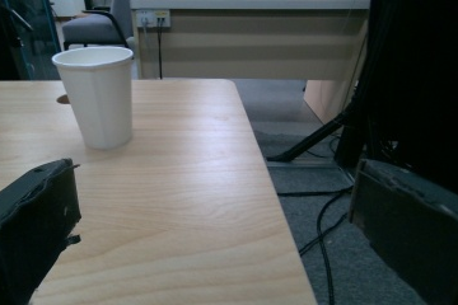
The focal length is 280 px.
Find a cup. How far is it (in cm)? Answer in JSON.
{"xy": [94, 66], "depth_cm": 23.4}
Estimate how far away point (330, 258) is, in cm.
94.3
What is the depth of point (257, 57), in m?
1.490
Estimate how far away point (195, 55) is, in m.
1.490
